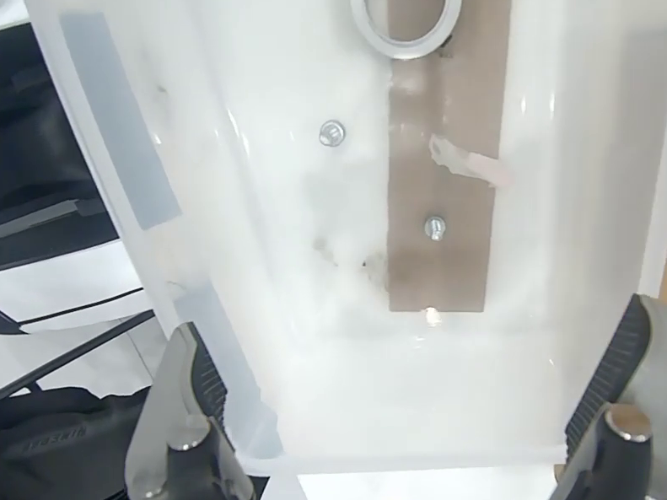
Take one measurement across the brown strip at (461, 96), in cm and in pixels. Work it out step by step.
Actual size ~ 5.7 cm
Edge pixels: (389, 96), (502, 96)
Apparent size = 502 - 389 = 113 px
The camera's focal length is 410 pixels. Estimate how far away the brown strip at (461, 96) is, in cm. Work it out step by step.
Depth = focal length * actual size / apparent size = 410 * 5.7 / 113 = 20.7 cm
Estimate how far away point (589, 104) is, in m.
0.206
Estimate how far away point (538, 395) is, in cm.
30.1
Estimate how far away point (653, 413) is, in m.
0.085
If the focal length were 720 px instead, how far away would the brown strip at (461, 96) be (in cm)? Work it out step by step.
Depth = focal length * actual size / apparent size = 720 * 5.7 / 113 = 36.3 cm
